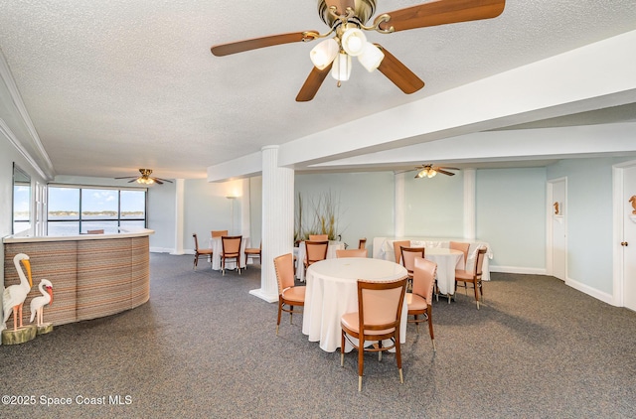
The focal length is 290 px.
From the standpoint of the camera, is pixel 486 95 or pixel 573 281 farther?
pixel 573 281

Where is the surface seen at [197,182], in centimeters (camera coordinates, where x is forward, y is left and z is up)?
(972, 404, 92)

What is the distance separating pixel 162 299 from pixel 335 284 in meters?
3.40

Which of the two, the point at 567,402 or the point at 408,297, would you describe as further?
the point at 408,297

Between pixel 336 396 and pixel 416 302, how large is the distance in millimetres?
1340

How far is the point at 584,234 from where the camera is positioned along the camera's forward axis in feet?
17.0

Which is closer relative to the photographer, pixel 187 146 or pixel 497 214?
pixel 187 146

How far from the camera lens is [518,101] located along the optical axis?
2.28 metres

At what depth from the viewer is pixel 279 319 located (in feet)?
11.2

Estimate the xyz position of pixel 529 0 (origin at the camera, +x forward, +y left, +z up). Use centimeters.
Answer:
(153, -111, 110)

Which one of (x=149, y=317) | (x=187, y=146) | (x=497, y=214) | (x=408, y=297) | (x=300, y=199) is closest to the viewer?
(x=408, y=297)

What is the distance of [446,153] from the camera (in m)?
4.25

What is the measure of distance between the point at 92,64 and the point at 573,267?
7.63 meters

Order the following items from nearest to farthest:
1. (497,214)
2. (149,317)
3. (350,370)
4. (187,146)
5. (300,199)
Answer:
(350,370)
(149,317)
(187,146)
(497,214)
(300,199)

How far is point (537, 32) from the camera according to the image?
1798 mm

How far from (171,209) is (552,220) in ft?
35.1

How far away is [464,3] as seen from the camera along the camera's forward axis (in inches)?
44.8

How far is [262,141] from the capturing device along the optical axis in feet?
15.3

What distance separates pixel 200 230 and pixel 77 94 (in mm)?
7285

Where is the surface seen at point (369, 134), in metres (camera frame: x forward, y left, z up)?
(3.39, -0.60, 0.88)

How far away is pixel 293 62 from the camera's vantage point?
2180 mm

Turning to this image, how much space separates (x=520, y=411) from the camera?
210cm

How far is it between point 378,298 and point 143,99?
296 centimetres
